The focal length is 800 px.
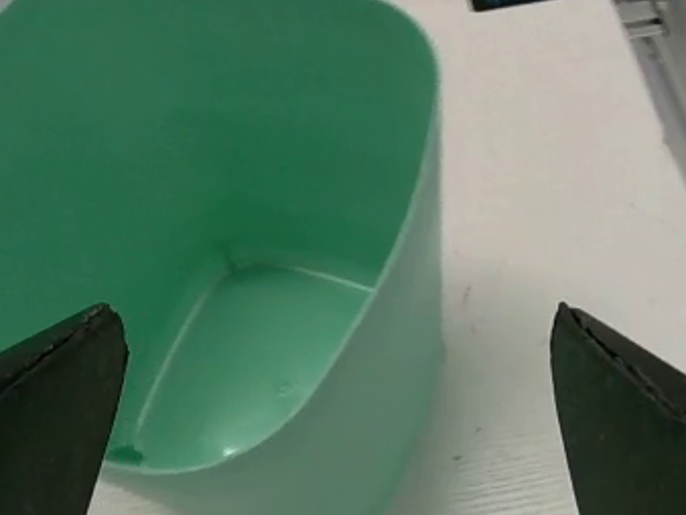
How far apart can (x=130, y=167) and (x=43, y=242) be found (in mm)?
64

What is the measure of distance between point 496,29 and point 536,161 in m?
0.134

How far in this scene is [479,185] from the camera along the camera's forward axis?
22.57 inches

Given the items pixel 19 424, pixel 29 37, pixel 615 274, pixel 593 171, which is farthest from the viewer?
pixel 593 171

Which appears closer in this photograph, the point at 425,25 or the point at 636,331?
the point at 636,331

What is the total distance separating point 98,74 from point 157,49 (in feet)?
0.102

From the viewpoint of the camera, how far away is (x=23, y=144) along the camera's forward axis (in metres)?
0.377

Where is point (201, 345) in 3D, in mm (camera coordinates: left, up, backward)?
(94, -59, -538)

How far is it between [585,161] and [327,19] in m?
0.292

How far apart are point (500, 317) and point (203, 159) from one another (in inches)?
8.54

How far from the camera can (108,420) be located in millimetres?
145

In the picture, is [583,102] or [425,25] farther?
[425,25]

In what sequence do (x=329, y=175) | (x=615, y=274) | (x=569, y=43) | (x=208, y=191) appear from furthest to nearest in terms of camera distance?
(x=569, y=43) > (x=615, y=274) > (x=208, y=191) > (x=329, y=175)

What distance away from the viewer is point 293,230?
52.2 cm

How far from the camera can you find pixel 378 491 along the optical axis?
43.2 centimetres

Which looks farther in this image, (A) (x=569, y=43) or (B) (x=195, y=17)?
(A) (x=569, y=43)

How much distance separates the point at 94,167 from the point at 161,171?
0.045 meters

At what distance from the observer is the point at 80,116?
1.303 ft

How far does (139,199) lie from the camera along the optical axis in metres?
0.456

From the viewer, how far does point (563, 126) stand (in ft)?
1.927

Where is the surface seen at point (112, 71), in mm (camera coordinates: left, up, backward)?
(114, 92, -395)

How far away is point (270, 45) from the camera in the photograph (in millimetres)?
381

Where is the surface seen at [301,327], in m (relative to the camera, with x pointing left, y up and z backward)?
(0.027, -0.046, -0.534)
